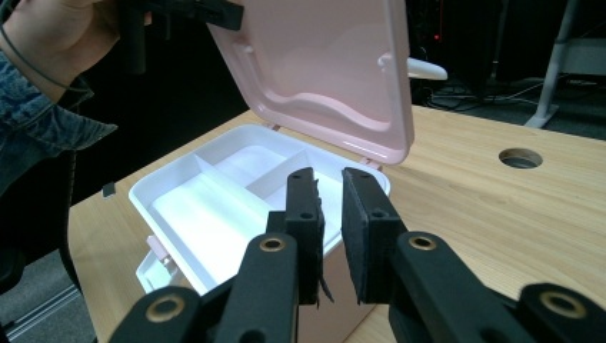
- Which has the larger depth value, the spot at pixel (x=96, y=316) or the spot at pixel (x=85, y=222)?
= spot at pixel (x=85, y=222)
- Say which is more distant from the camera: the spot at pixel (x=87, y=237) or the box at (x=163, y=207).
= spot at pixel (x=87, y=237)
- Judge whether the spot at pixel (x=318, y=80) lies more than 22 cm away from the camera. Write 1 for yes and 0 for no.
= 1
